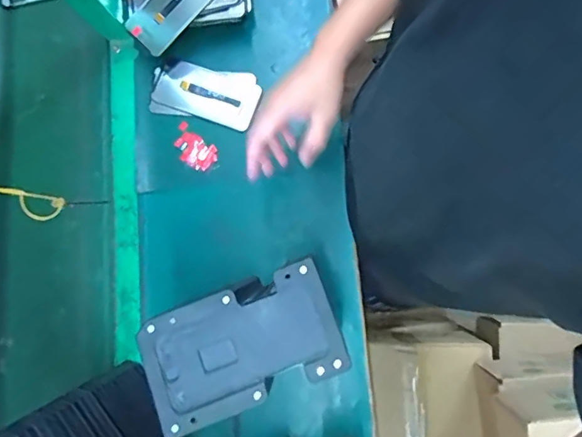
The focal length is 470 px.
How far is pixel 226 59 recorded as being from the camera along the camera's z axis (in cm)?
71.1

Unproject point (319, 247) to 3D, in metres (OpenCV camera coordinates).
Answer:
(0.043, 0.038, 0.688)

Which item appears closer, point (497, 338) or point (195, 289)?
point (195, 289)

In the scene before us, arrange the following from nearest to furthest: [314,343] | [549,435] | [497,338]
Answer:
[314,343] < [549,435] < [497,338]

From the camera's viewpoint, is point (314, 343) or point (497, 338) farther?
point (497, 338)

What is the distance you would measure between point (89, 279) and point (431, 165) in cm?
58.3

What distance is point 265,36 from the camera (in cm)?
70.8

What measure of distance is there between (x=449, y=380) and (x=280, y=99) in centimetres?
73.6

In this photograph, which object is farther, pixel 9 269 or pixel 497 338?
pixel 497 338

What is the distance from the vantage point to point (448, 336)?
3.390 feet

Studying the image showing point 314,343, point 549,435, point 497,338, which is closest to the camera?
point 314,343

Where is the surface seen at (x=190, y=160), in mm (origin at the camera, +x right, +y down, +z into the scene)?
(-148, -89, 699)

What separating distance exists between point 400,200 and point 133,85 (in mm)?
512

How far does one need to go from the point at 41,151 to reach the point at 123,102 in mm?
142

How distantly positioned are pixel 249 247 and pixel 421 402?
1.714ft

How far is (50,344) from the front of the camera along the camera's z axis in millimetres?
722

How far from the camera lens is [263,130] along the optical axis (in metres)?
0.51

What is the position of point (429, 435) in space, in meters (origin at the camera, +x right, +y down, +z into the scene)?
(0.264, 0.402, 0.944)

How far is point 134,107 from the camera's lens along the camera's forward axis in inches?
28.20

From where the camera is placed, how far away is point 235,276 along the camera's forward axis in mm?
694

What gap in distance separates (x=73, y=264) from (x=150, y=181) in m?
0.17

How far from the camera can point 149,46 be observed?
65.2 cm

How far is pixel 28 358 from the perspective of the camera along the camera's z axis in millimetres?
717
